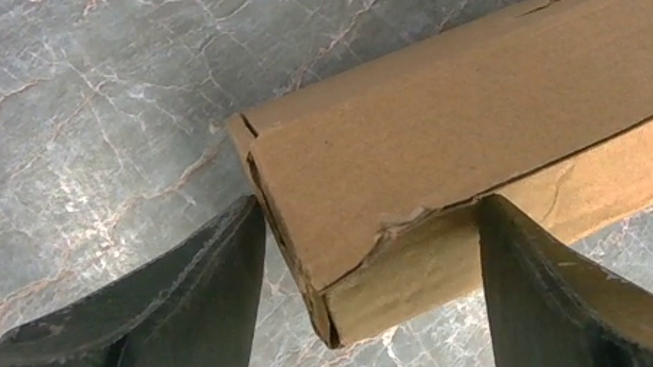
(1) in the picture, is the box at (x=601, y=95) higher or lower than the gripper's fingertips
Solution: higher
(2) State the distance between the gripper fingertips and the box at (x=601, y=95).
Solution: 60 mm
